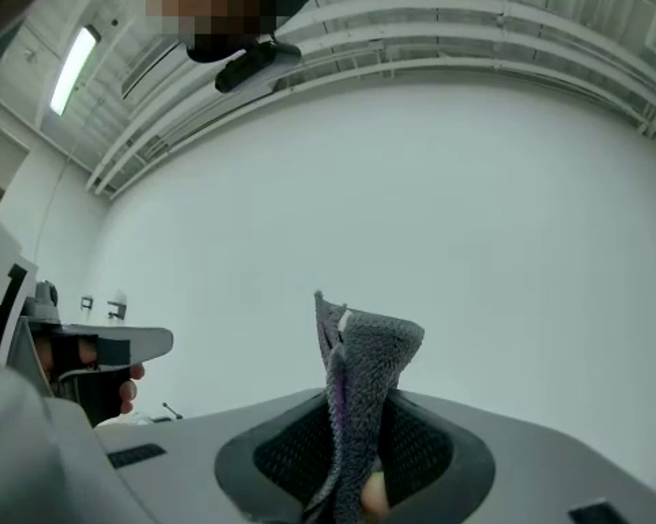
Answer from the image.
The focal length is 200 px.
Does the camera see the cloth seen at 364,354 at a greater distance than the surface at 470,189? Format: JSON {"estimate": false}
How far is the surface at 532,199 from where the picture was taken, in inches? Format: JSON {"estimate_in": 20.0}
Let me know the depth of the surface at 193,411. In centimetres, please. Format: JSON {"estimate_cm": 61.6}
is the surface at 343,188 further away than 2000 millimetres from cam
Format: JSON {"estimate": false}
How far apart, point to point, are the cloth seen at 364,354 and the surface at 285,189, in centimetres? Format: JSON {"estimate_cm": 91.6}
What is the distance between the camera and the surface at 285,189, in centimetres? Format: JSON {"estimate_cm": 89.9}
